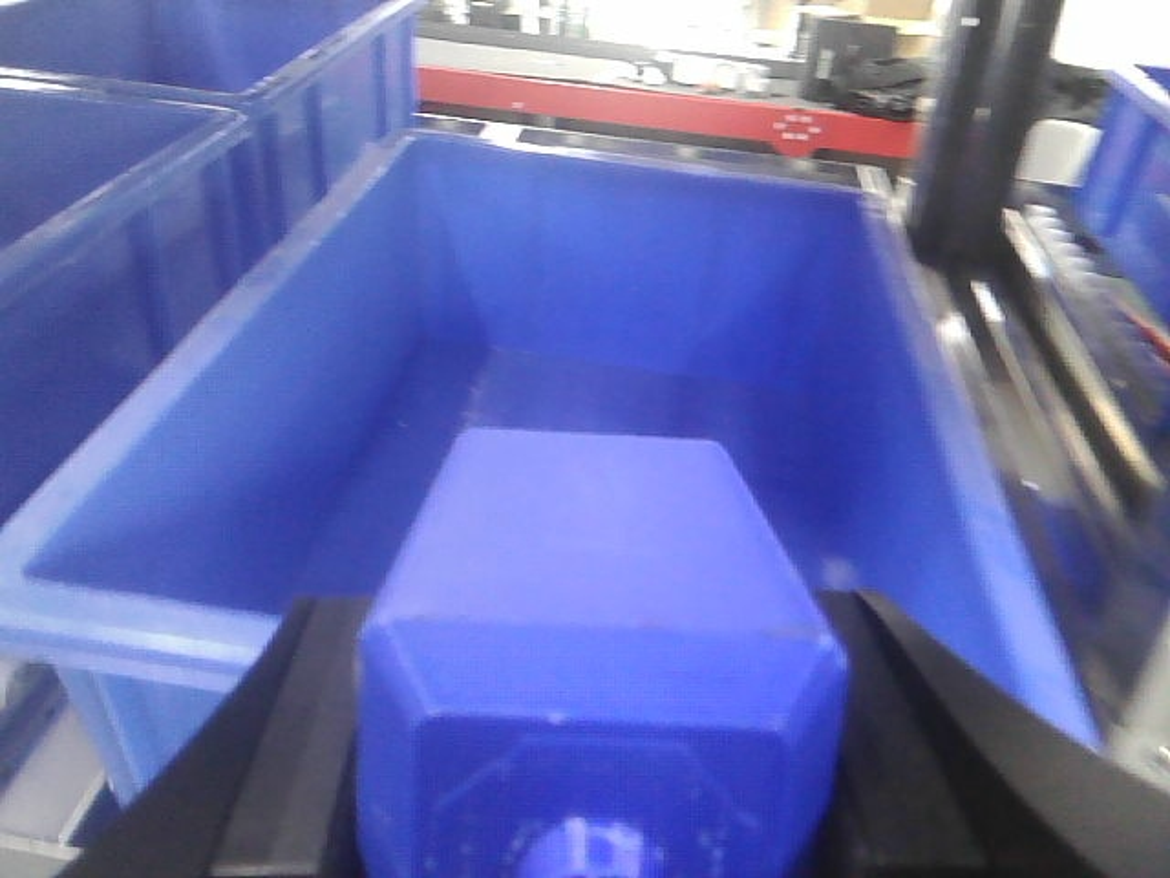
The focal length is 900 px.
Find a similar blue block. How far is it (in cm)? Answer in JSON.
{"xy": [585, 551], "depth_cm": 8.6}
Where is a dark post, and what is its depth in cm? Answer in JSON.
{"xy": [978, 128], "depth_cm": 89.3}
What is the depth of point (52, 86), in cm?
67.2
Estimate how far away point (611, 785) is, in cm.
6.8
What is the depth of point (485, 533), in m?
0.088
